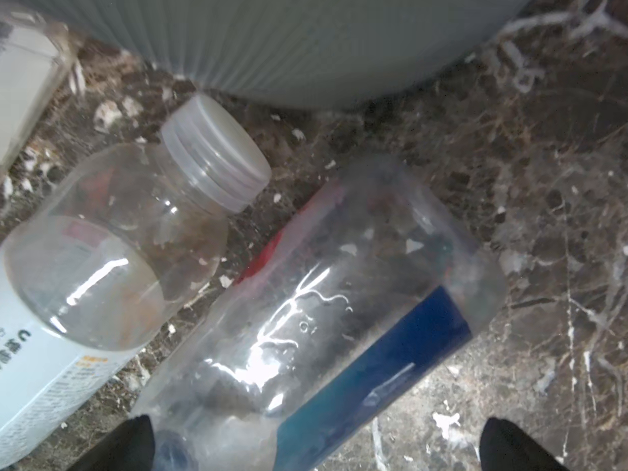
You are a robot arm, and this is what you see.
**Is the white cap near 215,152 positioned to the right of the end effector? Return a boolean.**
false

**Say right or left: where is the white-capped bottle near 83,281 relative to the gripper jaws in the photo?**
left

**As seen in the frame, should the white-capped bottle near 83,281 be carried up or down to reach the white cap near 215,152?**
up

